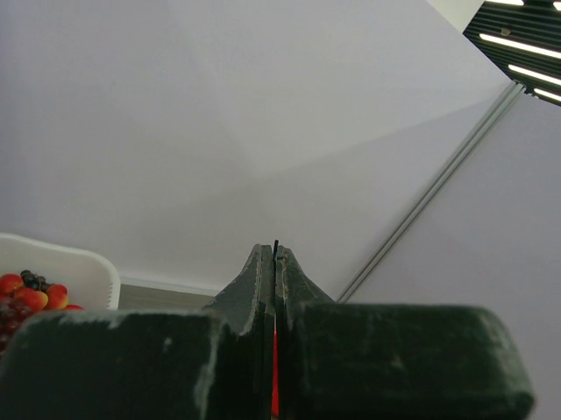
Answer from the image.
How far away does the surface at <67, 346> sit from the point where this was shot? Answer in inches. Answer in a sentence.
Seen from the camera, the surface at <67, 346> lies at a depth of 1.2in.

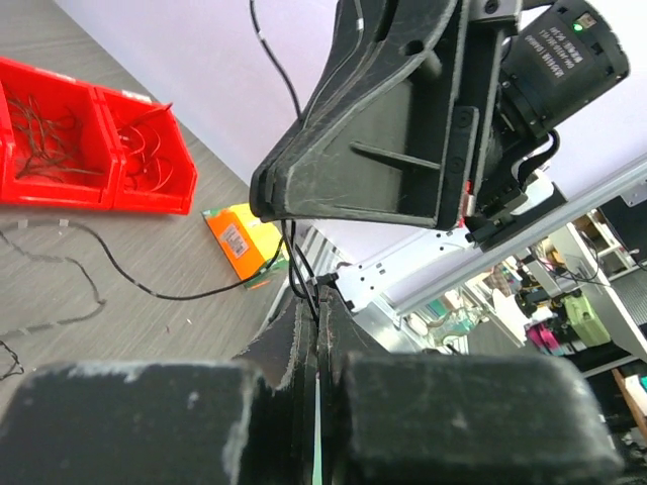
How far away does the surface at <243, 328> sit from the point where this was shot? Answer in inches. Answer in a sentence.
Seen from the camera, the surface at <243, 328> lies at a depth of 23.9in.

